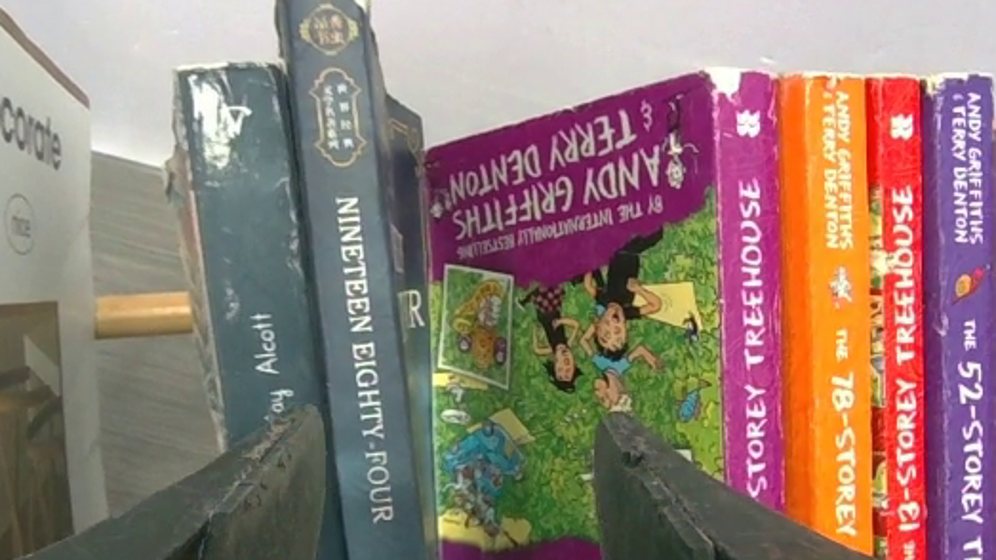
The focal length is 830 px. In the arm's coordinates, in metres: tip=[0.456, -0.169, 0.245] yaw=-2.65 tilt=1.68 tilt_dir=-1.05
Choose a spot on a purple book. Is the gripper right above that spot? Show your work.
Purple book: pixel (960, 151)
Going straight down, the gripper lands at: (431, 519)
Gap right in the picture ~ 0.129 m
Gap up in the picture ~ 0.092 m
Picture right, in the arm's axes = (cos(yaw), sin(yaw)) = (cos(-2.65), sin(-2.65)) = (-0.882, -0.472)
Picture up, in the arm's axes = (-sin(yaw), cos(yaw)) = (0.472, -0.882)
Move = gap right * picture right + gap up * picture up = 0.129 * (-0.882, -0.472) + 0.092 * (0.472, -0.882) = (-0.070, -0.142) m
New position = tip + move = (0.456, -0.169) + (-0.070, -0.142) = (0.386, -0.311) m
Length of the move = sqrt((-0.070)**2 + (-0.142)**2) = 0.158 m
Lined up (within 0.02 m)? 0.158 >= 0.02, so no
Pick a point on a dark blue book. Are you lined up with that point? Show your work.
Dark blue book: pixel (231, 166)
Going straight down, the gripper lands at: (431, 519)
Gap right in the picture ~ -0.050 m
Gap up in the picture ~ 0.048 m
Picture right, in the arm's axes = (cos(yaw), sin(yaw)) = (cos(-2.65), sin(-2.65)) = (-0.882, -0.472)
Picture up, in the arm's axes = (-sin(yaw), cos(yaw)) = (0.472, -0.882)
Move = gap right * picture right + gap up * picture up = -0.050 * (-0.882, -0.472) + 0.048 * (0.472, -0.882) = (0.067, -0.019) m
New position = tip + move = (0.456, -0.169) + (0.067, -0.019) = (0.523, -0.188) m
Length of the move = sqrt(0.067**2 + (-0.019)**2) = 0.070 m
Lined up (within 0.02 m)? 0.070 >= 0.02, so no
